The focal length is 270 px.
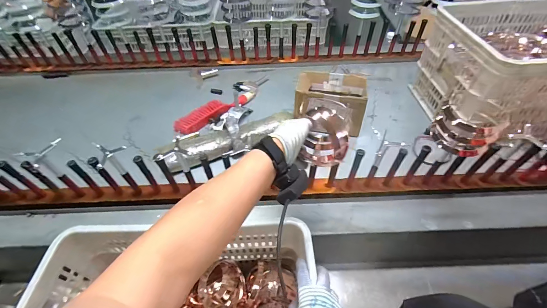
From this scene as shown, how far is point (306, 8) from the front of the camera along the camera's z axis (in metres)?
0.970

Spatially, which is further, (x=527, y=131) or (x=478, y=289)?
(x=478, y=289)

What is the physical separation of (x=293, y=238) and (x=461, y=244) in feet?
1.572

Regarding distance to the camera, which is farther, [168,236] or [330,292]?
[330,292]

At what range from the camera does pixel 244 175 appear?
0.348 meters

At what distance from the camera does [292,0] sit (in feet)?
3.110

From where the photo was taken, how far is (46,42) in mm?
1080

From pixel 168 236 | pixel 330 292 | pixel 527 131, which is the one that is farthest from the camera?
pixel 527 131

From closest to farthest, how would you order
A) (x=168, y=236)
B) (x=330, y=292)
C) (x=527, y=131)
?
(x=168, y=236)
(x=330, y=292)
(x=527, y=131)

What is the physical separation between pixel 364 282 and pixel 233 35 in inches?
37.36

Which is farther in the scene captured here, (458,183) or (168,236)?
(458,183)

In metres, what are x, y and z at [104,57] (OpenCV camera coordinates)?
(-0.709, -0.404, 1.124)

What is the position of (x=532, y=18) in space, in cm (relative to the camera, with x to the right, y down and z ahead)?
(82.8, -43.2, 85.5)

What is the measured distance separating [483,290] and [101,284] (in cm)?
88.0

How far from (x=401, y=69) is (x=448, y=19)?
0.292 m

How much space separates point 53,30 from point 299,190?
50.79 inches

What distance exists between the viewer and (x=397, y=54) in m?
1.076

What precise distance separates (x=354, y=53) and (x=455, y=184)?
0.650 meters

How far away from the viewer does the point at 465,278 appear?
0.705 m

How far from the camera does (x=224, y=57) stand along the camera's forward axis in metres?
1.106

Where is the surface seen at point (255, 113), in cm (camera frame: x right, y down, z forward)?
(-6.3, -14.6, 96.0)

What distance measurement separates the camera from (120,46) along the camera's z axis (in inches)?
41.37

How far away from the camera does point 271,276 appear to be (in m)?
0.625
